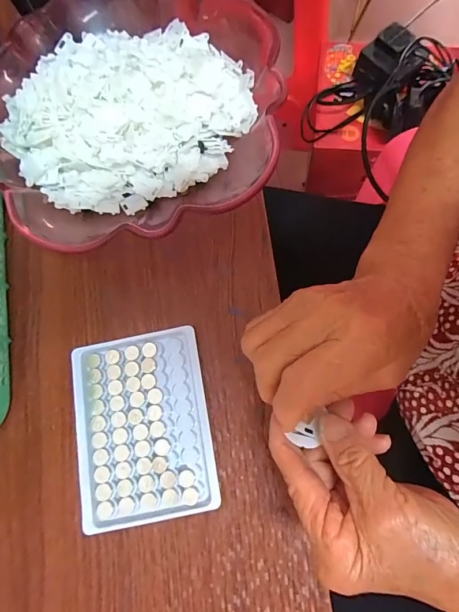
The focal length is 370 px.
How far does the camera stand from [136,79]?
302mm

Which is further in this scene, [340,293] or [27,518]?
[27,518]

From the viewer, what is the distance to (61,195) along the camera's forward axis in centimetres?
30.7

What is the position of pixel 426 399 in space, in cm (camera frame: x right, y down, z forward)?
(16.7, 7.8, 31.1)

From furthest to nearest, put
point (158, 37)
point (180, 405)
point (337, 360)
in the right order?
point (158, 37)
point (180, 405)
point (337, 360)

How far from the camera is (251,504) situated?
275 mm

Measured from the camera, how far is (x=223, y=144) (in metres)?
0.314

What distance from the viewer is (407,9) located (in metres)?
1.085

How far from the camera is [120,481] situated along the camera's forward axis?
276 millimetres

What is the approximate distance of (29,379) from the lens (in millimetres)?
308

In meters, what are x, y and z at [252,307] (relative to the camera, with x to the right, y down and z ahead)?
(0.019, 0.000, 0.301)

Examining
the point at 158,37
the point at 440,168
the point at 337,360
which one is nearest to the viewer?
the point at 337,360

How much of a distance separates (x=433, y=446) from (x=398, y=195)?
20.7 centimetres

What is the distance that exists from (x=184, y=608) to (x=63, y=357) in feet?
0.649

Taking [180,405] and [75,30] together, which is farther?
[75,30]

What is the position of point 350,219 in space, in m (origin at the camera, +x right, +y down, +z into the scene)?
(0.140, -0.100, 0.415)

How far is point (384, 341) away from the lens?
0.592 ft

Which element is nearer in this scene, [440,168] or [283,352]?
[283,352]

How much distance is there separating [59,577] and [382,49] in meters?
0.673

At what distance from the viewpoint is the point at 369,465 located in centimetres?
20.4

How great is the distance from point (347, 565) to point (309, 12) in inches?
30.98

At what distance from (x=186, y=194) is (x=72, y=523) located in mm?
265

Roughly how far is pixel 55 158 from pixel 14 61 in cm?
10.0
